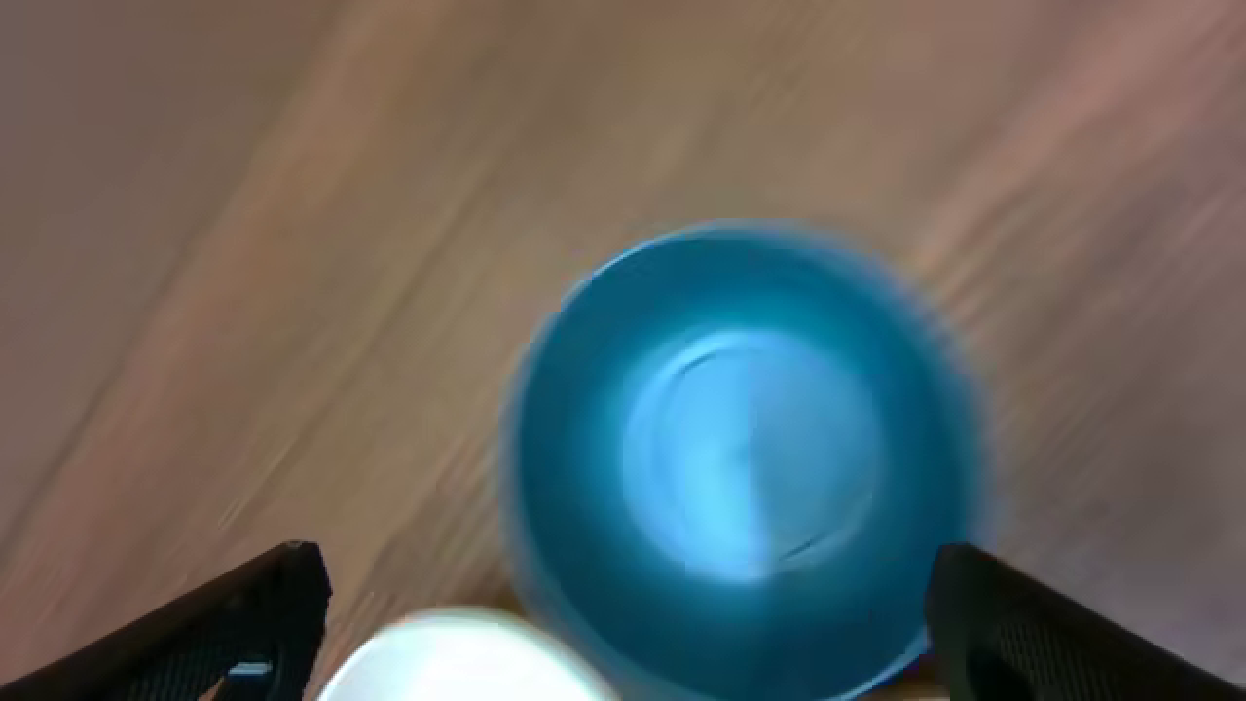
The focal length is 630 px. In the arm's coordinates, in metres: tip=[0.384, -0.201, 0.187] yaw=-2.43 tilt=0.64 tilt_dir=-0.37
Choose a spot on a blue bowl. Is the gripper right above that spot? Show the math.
Blue bowl: at (740, 458)
Going straight down, the gripper lands at: (764, 484)
Gap right in the picture ≈ -0.011 m
Gap up in the picture ≈ 0.011 m
Picture right, in the arm's axes = (cos(yaw), sin(yaw)) = (cos(-2.43), sin(-2.43)) = (-0.757, -0.653)
Picture up, in the arm's axes = (-sin(yaw), cos(yaw)) = (0.653, -0.757)
Move = gap right × picture right + gap up × picture up = -0.011 × (-0.757, -0.653) + 0.011 × (0.653, -0.757) = (0.016, -0.001) m
New position = tip + move = (0.384, -0.201) + (0.016, -0.001) = (0.400, -0.202) m
Length of the move = √(0.016² + (-0.001)²) = 0.016 m
Lined up (within 0.02 m)? 0.016 < 0.02, so yes
